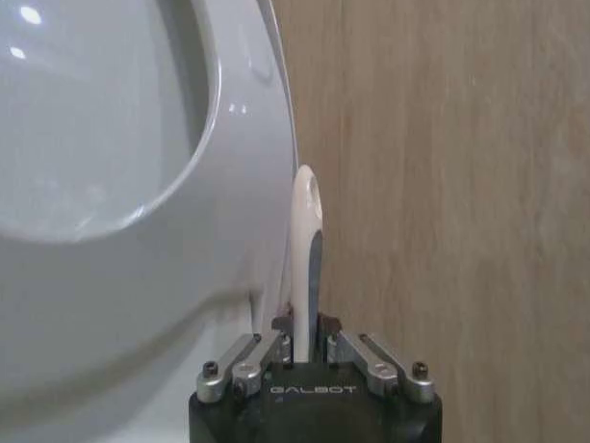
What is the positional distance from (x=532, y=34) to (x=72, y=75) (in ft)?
1.66

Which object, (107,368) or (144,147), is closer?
(107,368)

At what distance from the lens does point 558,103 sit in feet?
1.24

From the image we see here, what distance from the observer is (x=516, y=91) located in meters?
0.41

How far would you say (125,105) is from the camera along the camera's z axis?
0.855 feet

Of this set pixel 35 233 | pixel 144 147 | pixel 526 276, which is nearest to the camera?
pixel 35 233

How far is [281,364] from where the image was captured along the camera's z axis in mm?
141

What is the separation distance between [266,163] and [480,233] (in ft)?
1.04

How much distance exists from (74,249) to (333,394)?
153 millimetres

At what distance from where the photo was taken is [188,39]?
0.29 m

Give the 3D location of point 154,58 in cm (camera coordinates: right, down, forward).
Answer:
(-12.7, -11.0, 28.3)

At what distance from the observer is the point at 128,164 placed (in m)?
0.26

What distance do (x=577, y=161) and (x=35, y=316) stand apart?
20.37 inches

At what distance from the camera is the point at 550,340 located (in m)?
0.37

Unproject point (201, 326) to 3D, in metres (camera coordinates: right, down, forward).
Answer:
(-0.077, 0.066, 0.258)

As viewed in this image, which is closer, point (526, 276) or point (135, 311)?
point (135, 311)

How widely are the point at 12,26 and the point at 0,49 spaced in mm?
15

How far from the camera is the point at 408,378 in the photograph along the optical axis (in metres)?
0.13

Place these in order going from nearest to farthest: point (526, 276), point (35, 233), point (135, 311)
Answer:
1. point (35, 233)
2. point (135, 311)
3. point (526, 276)

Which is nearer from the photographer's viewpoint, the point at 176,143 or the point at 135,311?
the point at 135,311

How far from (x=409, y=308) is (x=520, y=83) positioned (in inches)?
11.19

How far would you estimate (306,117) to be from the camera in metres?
0.65

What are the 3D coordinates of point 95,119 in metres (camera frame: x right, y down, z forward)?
(-0.154, -0.059, 0.242)
